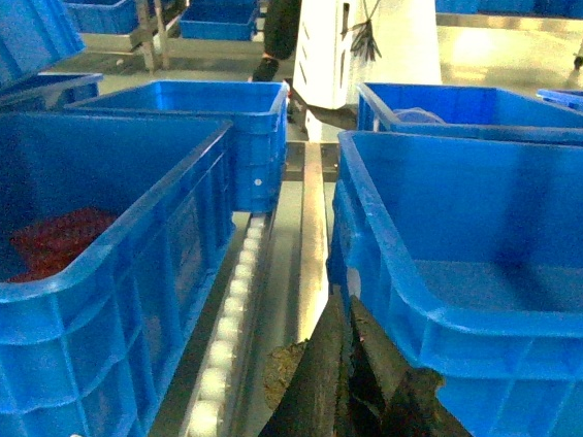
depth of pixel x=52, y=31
857 millimeters
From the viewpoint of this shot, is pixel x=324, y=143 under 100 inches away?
yes
